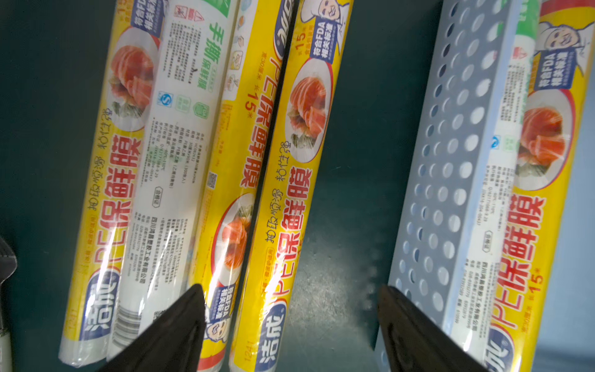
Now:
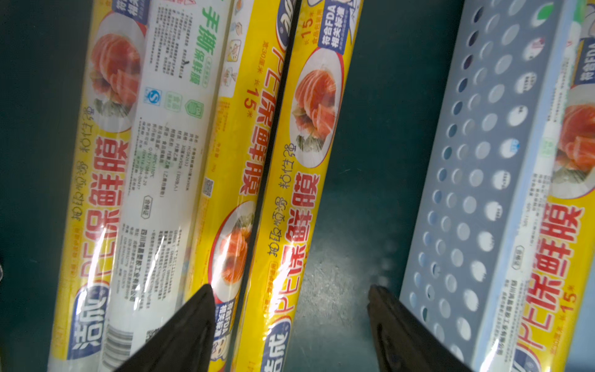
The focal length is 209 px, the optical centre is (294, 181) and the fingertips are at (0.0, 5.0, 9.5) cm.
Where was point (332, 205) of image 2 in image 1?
[325, 200]
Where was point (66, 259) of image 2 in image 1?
[81, 245]
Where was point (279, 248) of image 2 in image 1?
[275, 235]
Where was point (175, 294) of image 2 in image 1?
[180, 279]
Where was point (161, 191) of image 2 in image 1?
[170, 183]
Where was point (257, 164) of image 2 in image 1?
[256, 160]
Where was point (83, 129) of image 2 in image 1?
[101, 128]
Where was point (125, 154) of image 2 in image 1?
[137, 150]
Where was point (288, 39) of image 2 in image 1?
[284, 51]
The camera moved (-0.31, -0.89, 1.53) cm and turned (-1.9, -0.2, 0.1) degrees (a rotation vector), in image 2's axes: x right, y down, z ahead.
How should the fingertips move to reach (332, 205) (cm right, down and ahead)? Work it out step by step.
Match in image 1: (325, 200)
Lens distortion: small
Corrected for the turn = (325, 200) rotated by (1.9, 0.2, -0.1) degrees = (326, 193)
Shift in y = 193 - 205 = -12 px
Pixels from centre = 193 - 181 = 12 px
Depth = (focal length * move down - pixels from centre * move ahead) / shift = (209 * (-0.89) - 12 * 1.53) / (-12) = (-186.01 - 18.36) / (-12) = -204.37 / (-12) = 17.0 cm
Right of the camera = (x - centre x) * depth / focal length = (332 - 294) * 17.0 / 209 = 3.1 cm
Down from the camera = (y - centre y) * depth / focal length = (205 - 181) * 17.0 / 209 = 2.0 cm
From the fingertips = (right, down, depth) - fingertips = (3.1, 2.0, 17.0) - (0.0, 5.0, 9.5) = (3.1, -3.0, 7.5) cm
Between the fingers? no
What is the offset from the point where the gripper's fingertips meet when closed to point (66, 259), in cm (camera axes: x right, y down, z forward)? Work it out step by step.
Match in image 1: (81, 245)
Lens distortion: small
Corrected for the turn = (81, 245) rotated by (1.9, 0.2, -0.1) degrees = (85, 238)
Shift in y = 238 - 259 = -21 px
Pixels from centre = 238 - 181 = 57 px
Depth = (focal length * move down - pixels from centre * move ahead) / shift = (209 * (-0.89) - 57 * 1.53) / (-21) = (-186.01 - 87.21) / (-21) = -273.22 / (-21) = 13.0 cm
Right of the camera ~ -14.3 cm
Down from the camera ~ 4.6 cm
From the fingertips = (right, down, depth) - fingertips = (-14.3, 4.6, 13.0) - (0.0, 5.0, 9.5) = (-14.3, -0.4, 3.5) cm
Between the fingers? no
